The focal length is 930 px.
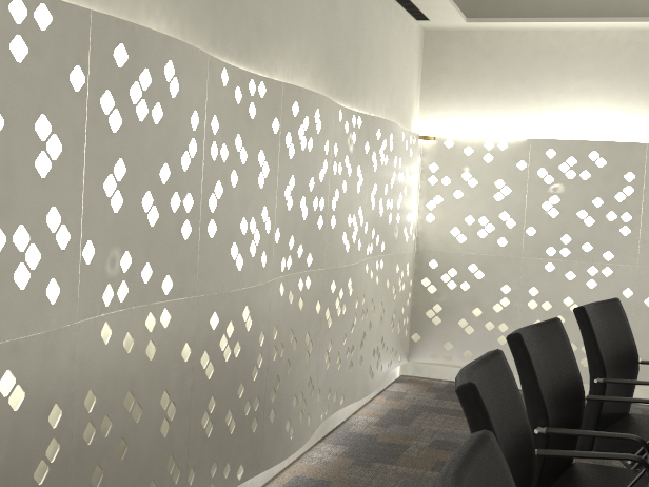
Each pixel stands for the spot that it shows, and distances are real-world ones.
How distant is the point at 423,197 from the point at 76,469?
360 centimetres

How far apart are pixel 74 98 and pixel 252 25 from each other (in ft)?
3.76

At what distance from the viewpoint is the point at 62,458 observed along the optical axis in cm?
193

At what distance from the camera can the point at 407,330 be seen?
5.34 meters

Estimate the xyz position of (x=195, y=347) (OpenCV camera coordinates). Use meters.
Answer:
(-0.35, 0.28, 2.54)

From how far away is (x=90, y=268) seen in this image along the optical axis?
6.53 ft

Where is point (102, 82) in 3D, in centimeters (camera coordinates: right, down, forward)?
(-47, -34, 197)

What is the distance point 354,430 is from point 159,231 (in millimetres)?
2153

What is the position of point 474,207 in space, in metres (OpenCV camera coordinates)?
(0.84, -0.20, 5.25)

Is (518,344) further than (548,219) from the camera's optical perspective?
No

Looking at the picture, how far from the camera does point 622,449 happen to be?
112 inches

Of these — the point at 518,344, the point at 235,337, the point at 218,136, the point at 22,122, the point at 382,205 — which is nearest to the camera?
the point at 22,122

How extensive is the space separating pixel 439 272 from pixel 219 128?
292 cm

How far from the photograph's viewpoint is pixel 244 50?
288cm

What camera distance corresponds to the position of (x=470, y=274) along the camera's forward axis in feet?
17.3

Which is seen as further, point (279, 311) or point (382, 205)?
point (382, 205)

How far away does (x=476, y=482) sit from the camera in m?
1.12

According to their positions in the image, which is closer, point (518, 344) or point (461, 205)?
point (518, 344)

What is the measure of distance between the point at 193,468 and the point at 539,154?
10.4ft

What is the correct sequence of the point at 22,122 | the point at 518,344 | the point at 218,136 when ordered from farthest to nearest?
the point at 218,136 → the point at 518,344 → the point at 22,122

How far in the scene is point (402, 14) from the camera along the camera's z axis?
4.89 meters

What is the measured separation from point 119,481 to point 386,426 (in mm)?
2282

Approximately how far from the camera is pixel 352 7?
398cm
